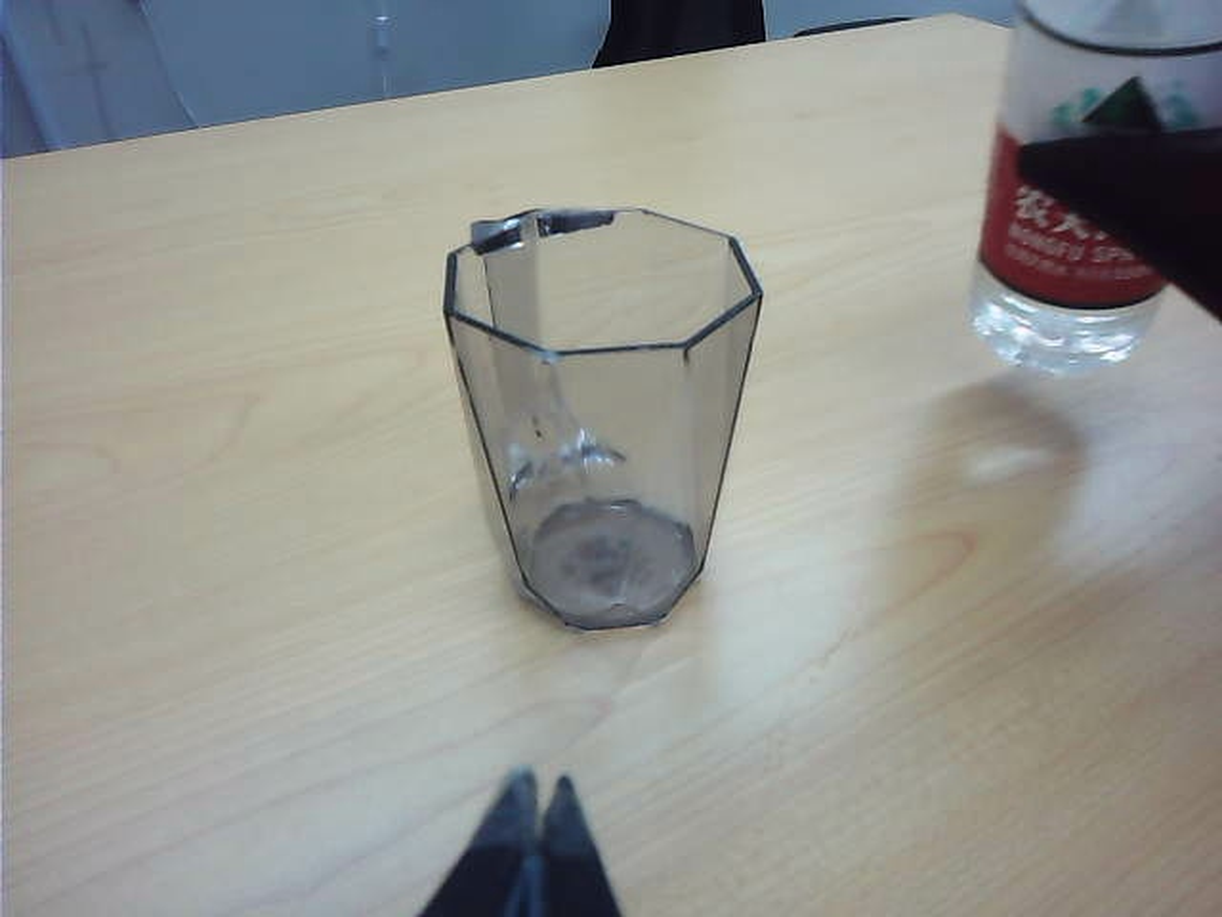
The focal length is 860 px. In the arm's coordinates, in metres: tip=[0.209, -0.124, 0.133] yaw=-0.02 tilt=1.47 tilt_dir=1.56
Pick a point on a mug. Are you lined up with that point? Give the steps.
Mug: at (602, 411)
Spot straight below the gripper: below the image
Offset right in the image ~ 0.001 m
Offset up in the image ~ 0.116 m
Image right, in the arm's axes = (cos(yaw), sin(yaw)) = (cos(-0.02), sin(-0.02)) = (1.000, -0.020)
Image up, in the arm's axes = (-sin(yaw), cos(yaw)) = (0.020, 1.000)
Move = offset right * image right + offset up * image up = 0.001 * (1.000, -0.020) + 0.116 * (0.020, 1.000) = (0.003, 0.116) m
Target = tip + move = (0.209, -0.124) + (0.003, 0.116) = (0.212, -0.008) m
Distance to move = sqrt(0.003**2 + 0.116**2) = 0.116 m
Lined up (within 0.02 m)? 0.116 >= 0.02, so no
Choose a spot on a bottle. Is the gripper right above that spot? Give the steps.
Bottle: at (1060, 316)
Spot straight below the gripper: below the image
Offset right in the image ~ 0.152 m
Offset up in the image ~ 0.219 m
Image right, in the arm's axes = (cos(yaw), sin(yaw)) = (cos(-0.02), sin(-0.02)) = (1.000, -0.020)
Image up, in the arm's axes = (-sin(yaw), cos(yaw)) = (0.020, 1.000)
Move = offset right * image right + offset up * image up = 0.152 * (1.000, -0.020) + 0.219 * (0.020, 1.000) = (0.156, 0.216) m
Target = tip + move = (0.209, -0.124) + (0.156, 0.216) = (0.365, 0.092) m
Distance to move = sqrt(0.156**2 + 0.216**2) = 0.266 m
Lined up (within 0.02 m)? 0.266 >= 0.02, so no
